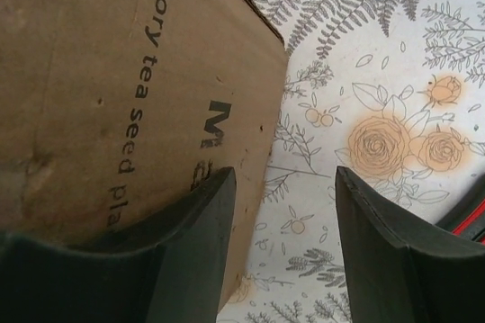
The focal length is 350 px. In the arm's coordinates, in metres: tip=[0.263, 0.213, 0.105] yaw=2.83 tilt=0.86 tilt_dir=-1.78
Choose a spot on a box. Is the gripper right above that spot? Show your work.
Box: at (142, 72)
Spot straight below the gripper: (303, 156)
Gap right in the image ≈ -0.029 m
Gap up in the image ≈ 0.036 m
Image right, in the arm's axes = (cos(yaw), sin(yaw)) = (cos(2.83), sin(2.83)) = (-0.952, 0.307)
Image up, in the arm's axes = (-sin(yaw), cos(yaw)) = (-0.307, -0.952)
Move = gap right · image right + gap up · image up = -0.029 · (-0.952, 0.307) + 0.036 · (-0.307, -0.952) = (0.017, -0.043) m
Goal = tip + move = (0.263, 0.213) + (0.017, -0.043) = (0.280, 0.170) m
Distance to move = √(0.017² + (-0.043)²) = 0.046 m
Lined up (within 0.02 m)? 0.046 ≥ 0.02, so no
